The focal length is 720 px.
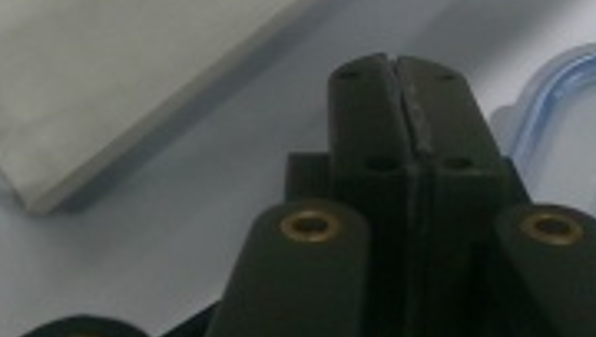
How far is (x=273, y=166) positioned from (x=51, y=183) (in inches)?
1.99

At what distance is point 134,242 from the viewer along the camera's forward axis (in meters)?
0.174

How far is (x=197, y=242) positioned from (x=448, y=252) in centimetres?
9.8

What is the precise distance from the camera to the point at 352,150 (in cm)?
9.1

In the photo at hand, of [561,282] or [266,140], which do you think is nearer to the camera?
[561,282]

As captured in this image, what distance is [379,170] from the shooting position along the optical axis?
0.294ft

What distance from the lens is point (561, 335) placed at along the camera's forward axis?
0.204 feet

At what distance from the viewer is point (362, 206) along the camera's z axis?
0.283 feet

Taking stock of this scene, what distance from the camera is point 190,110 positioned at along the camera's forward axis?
181 millimetres

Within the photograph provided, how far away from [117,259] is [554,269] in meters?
0.123

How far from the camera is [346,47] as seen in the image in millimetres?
183

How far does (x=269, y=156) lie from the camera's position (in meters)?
0.177

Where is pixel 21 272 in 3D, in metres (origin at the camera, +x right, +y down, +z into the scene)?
(-0.064, 0.024, 0.173)

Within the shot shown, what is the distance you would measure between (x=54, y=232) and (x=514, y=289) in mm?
130

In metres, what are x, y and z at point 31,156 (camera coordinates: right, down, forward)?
(-0.059, -0.003, 0.164)

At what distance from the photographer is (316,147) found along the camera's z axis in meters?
0.178

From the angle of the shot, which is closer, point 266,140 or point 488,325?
point 488,325

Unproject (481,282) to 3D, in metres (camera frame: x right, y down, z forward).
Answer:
(0.022, 0.013, 0.083)

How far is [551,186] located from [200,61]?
0.296 feet
